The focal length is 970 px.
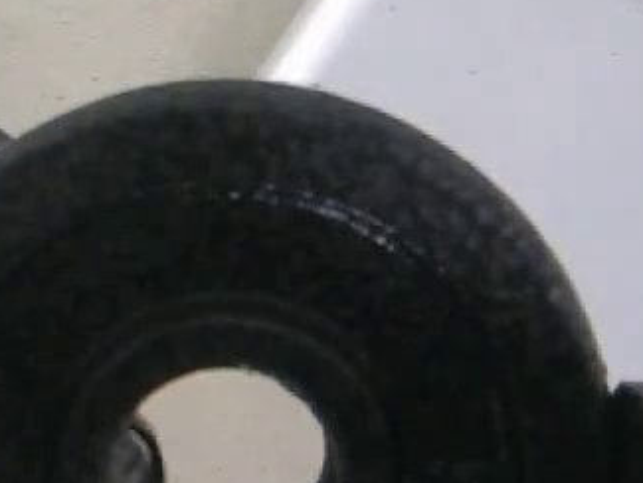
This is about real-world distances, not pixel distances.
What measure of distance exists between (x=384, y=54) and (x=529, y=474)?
0.283 m

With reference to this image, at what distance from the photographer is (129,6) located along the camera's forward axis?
0.390 meters

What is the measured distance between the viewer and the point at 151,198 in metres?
0.098

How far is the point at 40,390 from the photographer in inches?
3.98

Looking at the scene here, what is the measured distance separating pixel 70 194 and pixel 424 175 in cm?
3.7

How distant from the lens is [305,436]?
0.364 meters

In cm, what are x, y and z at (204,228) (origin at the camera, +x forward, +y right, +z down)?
(9.9, -1.2, -0.1)

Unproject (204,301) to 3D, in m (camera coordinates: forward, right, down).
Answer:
(0.101, -0.012, 0.006)

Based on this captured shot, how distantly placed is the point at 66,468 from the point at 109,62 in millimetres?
307

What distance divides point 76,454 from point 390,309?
37mm

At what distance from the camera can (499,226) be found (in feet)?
0.343

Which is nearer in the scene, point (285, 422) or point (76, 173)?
point (76, 173)

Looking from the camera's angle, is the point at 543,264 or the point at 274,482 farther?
the point at 274,482

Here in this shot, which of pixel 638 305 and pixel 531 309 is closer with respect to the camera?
pixel 531 309

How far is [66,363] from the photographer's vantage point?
10.1cm

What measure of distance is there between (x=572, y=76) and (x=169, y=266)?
11.56 inches

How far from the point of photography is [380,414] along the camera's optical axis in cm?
10.6

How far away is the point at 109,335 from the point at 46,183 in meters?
0.017

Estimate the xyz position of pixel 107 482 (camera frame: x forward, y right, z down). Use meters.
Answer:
(0.105, -0.023, 0.026)

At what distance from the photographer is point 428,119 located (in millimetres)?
370

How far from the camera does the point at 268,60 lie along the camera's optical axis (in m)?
0.377
